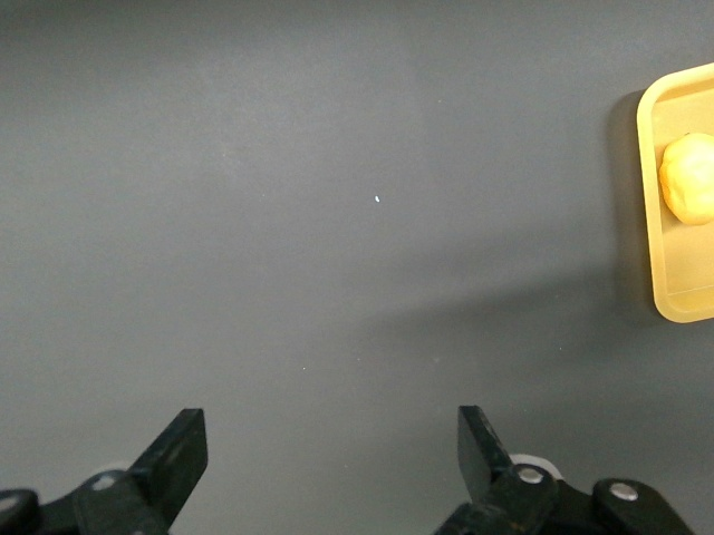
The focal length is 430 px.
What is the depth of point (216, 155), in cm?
47.1
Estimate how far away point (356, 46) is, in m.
0.444
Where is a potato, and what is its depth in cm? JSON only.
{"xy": [688, 180], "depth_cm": 42.4}
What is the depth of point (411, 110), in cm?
45.7
